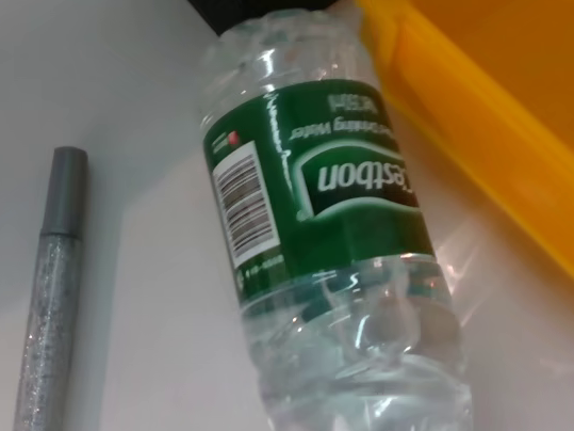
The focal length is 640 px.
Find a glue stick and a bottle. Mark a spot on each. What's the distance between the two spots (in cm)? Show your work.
Glue stick: at (47, 325), depth: about 20.9 cm
Bottle: at (340, 250), depth: about 16.8 cm
Gap in the image plane: about 9.2 cm
Depth gap = 20.9 - 16.8 = 4.1 cm
Total distance = sqrt(gap in the image plane^2 + depth gap^2) = sqrt(9.2^2 + 4.1^2) = 10.1 cm
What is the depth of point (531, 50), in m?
0.247
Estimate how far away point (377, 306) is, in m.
0.164
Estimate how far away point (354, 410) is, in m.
0.161
